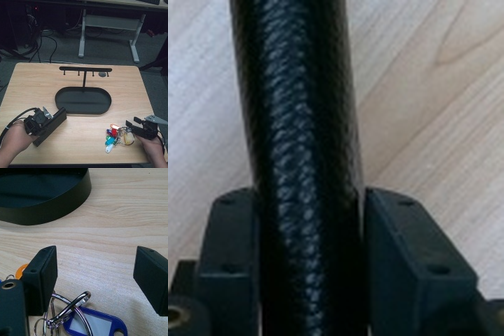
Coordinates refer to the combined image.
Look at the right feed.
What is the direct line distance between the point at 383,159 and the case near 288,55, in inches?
3.5in
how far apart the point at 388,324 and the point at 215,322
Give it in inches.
1.1in
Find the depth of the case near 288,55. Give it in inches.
3.8in
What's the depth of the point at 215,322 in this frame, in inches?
2.9in
